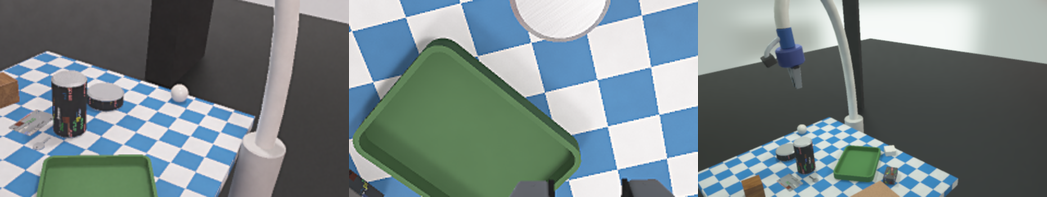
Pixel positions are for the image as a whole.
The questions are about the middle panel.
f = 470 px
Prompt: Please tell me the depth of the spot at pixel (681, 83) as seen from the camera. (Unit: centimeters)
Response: 44.7 cm

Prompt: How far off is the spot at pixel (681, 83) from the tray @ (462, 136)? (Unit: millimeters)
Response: 221 mm

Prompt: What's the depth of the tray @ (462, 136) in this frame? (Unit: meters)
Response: 0.471 m

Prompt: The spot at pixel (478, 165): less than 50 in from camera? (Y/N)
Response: Y

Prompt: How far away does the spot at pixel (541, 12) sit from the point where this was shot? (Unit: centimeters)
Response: 29.6 cm

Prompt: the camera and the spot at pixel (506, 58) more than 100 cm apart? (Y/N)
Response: N

